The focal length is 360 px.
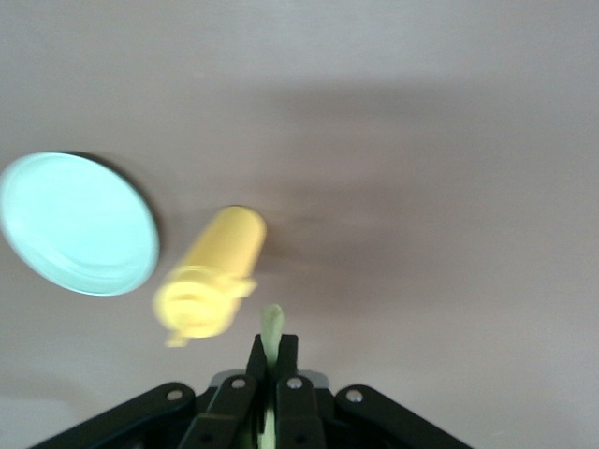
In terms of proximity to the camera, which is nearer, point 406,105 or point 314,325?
point 406,105

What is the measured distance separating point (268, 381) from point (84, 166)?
40.4cm

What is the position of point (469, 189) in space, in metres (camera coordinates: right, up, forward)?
(0.189, 0.041, 0.407)

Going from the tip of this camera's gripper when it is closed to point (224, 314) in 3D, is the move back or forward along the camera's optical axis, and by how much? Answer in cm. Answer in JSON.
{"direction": "forward", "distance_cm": 13.9}

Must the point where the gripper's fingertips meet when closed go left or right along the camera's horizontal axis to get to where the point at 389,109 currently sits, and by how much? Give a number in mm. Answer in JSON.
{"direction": "right", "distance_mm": 103}

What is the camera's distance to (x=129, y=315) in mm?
541

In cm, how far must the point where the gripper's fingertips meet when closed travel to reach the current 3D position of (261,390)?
3.8

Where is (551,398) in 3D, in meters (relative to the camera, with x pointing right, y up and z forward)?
(0.374, -0.258, 0.537)

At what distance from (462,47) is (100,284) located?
0.527m

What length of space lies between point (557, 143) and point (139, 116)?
45.3cm

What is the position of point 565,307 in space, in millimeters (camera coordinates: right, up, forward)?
(342, -105, 464)

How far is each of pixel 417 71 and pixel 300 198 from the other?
0.601ft

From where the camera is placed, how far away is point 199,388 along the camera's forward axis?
1.966 ft

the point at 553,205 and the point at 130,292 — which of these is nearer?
the point at 553,205

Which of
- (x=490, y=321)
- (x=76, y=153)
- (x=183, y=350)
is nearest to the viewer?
(x=76, y=153)

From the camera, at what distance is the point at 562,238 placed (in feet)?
1.387

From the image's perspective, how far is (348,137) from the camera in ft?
1.292

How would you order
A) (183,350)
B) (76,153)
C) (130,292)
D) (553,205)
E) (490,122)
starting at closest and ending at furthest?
(490,122)
(553,205)
(76,153)
(130,292)
(183,350)

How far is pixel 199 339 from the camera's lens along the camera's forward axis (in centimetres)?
55.0

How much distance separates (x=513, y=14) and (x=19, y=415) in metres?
0.974

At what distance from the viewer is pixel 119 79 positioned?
1.281 ft

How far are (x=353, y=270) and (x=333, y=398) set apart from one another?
1.177ft

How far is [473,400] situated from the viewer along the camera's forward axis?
55.5 cm

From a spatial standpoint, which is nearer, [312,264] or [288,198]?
[288,198]

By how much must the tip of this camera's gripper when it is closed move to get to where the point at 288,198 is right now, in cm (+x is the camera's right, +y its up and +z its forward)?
(-0.5, 9.2, 26.8)

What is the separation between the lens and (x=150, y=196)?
1.474 ft

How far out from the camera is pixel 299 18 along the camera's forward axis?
1.144 feet
